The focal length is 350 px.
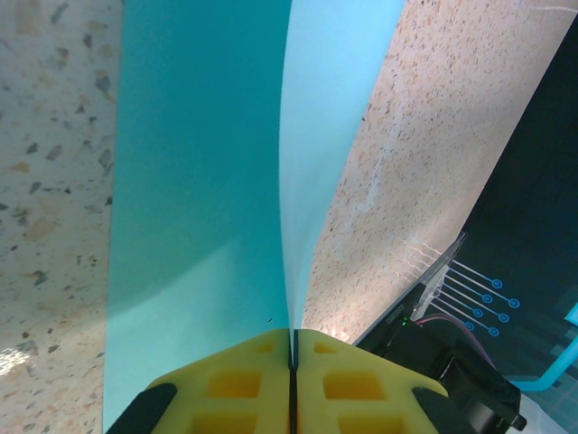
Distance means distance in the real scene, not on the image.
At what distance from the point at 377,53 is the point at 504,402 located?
355 millimetres

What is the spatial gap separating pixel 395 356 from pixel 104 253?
39.4cm

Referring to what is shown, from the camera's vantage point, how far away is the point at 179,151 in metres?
0.081

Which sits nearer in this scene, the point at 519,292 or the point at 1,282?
the point at 1,282

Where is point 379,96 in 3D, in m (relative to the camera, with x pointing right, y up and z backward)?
(0.037, 0.049, -0.144)

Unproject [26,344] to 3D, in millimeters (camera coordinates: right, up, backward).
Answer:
(-57, -28, -75)

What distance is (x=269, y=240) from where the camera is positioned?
130 mm

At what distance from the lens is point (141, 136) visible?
0.072 meters

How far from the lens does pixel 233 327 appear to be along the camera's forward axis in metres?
0.141

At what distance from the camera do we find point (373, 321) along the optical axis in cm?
37.0

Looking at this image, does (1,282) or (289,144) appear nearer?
(1,282)

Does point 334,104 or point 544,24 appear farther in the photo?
point 544,24

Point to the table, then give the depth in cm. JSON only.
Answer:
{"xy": [45, 181], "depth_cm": 6.3}

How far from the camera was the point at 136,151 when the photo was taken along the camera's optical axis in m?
0.073

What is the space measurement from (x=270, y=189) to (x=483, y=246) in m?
0.638

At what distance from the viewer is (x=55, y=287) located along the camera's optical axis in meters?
0.074

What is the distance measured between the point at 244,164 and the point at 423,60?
110 millimetres

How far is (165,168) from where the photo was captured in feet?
0.263
